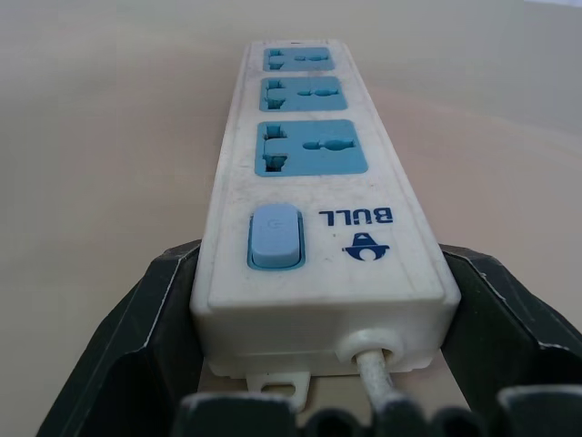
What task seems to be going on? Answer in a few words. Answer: Gripping or moving a power strip
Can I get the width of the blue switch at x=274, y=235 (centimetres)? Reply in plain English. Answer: Around 1.1 centimeters, I'd say.
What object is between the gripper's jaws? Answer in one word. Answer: Powerstrip
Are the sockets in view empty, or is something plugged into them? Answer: The sockets in view are all empty.
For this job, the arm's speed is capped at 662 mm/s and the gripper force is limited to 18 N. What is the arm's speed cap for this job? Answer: The arm's speed is capped at 662 mm/s.
